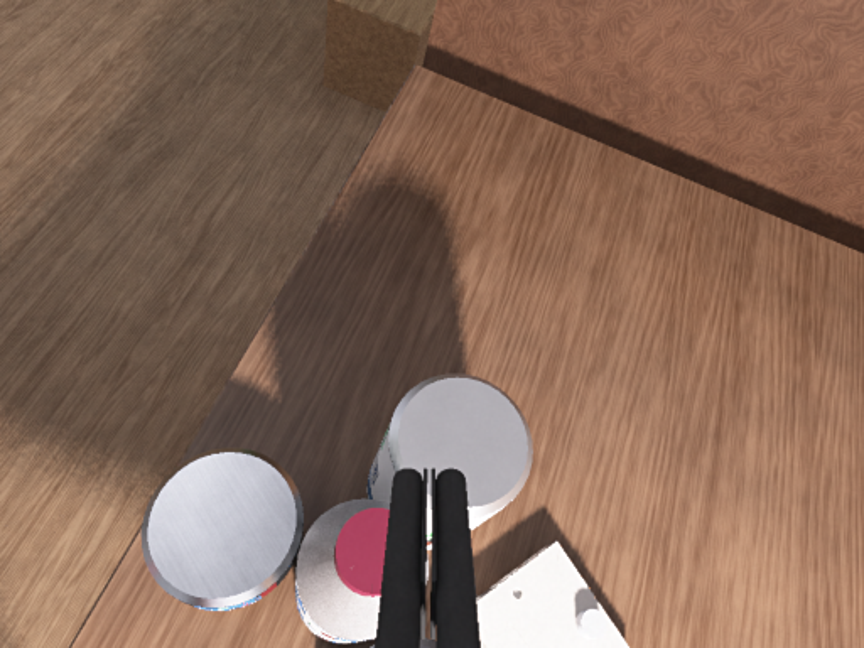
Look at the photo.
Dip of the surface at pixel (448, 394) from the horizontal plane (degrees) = 0
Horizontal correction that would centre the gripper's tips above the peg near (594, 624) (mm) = 142
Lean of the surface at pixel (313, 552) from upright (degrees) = 26
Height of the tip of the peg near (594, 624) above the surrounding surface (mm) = 8
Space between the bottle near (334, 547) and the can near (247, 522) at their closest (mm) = 5
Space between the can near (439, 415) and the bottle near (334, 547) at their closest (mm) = 10
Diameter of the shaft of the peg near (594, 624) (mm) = 16
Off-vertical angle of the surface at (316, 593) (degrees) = 26
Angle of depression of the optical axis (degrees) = 60
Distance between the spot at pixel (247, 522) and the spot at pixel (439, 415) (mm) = 126
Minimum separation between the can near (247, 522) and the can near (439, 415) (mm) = 41
